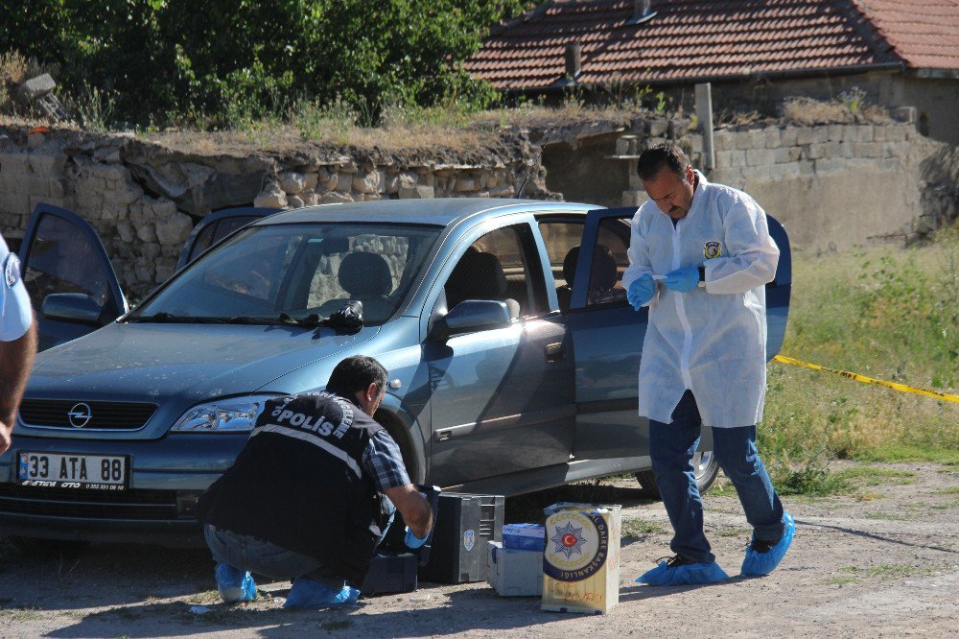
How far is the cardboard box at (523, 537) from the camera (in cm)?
1041.4
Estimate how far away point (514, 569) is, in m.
10.414
